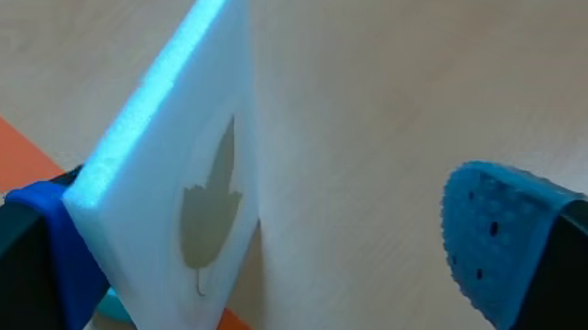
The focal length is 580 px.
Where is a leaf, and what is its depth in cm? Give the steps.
Location: (211, 206)
Edges: (188, 266), (235, 127)
Apparent size = sqrt((235 - 188)^2 + (266 - 127)^2) = 147 px
Physical size: about 3.4 cm
Distance from the camera = focal length * physical size / apparent size = 580 * 3.4 / 147 = 13.4 cm
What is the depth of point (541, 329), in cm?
10.3
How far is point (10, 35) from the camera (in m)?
0.240
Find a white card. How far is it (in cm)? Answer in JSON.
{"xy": [161, 202], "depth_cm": 10.3}
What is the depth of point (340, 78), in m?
0.223
